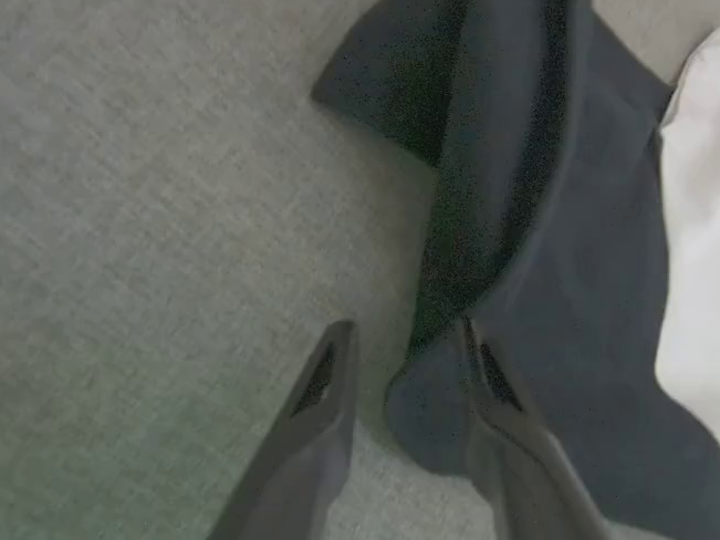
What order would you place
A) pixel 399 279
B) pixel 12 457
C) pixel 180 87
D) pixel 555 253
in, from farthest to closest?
1. pixel 555 253
2. pixel 399 279
3. pixel 180 87
4. pixel 12 457

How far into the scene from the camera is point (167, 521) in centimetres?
11.5

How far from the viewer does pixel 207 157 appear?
0.130 meters

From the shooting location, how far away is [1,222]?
10.9cm

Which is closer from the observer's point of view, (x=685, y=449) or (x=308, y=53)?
(x=308, y=53)

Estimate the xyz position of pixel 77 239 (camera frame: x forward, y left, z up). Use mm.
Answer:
(114, 58, 6)

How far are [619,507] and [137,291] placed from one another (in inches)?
6.10

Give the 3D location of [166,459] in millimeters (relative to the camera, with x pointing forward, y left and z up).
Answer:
(116, 41, -41)

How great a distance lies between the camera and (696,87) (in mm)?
256

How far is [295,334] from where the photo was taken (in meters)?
0.133

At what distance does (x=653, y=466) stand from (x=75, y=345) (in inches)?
6.77

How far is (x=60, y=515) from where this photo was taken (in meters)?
0.107

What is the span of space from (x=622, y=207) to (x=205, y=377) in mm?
164

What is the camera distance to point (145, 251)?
120 mm

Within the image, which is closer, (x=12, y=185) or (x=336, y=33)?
(x=12, y=185)

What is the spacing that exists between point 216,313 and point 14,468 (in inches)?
1.92

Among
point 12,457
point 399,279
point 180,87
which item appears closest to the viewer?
point 12,457

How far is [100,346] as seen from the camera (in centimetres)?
11.3

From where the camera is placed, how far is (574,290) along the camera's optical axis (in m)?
0.179

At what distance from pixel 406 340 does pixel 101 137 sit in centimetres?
8.8

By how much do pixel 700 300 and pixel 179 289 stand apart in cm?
20.1

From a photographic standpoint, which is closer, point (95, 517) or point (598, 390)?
point (95, 517)

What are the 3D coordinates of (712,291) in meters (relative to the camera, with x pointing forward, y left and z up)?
(0.220, -0.148, -0.009)
